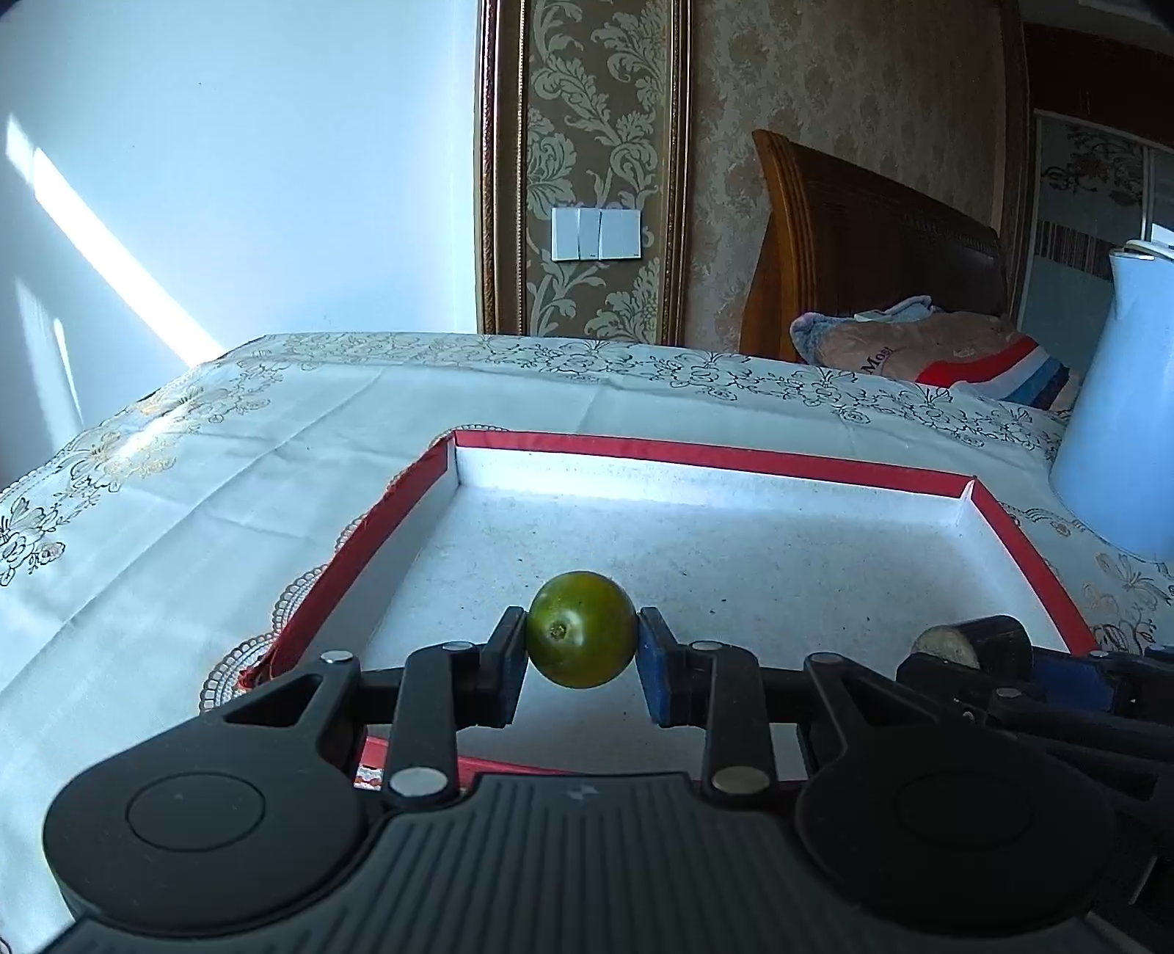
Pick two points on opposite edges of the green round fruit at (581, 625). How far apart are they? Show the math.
True size ≈ 3.2 cm
Edge pixels: (581, 571), (581, 687)
Size in the image = 687 - 571 = 116 px
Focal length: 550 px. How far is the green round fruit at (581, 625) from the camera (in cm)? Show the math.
Depth = focal length × true size / size in the image = 550 × 3.2 / 116 = 15.2 cm
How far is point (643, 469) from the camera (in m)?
0.30
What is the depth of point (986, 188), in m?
1.67
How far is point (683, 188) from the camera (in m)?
0.91
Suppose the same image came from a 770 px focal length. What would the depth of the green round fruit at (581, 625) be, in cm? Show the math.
Depth = focal length × true size / size in the image = 770 × 3.2 / 116 = 21.2 cm
